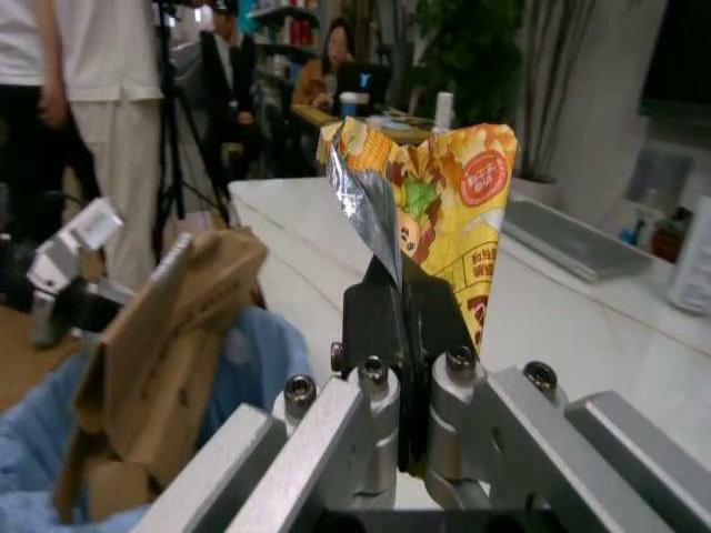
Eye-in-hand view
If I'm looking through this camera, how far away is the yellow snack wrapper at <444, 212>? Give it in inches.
5.1 inches
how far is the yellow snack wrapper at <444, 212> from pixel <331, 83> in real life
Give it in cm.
254.6 centimeters
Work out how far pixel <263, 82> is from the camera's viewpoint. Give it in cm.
343.4 centimeters
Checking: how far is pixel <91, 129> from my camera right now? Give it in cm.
119.6 centimeters
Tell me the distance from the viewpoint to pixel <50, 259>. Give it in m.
0.305 meters
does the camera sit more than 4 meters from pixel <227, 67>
No
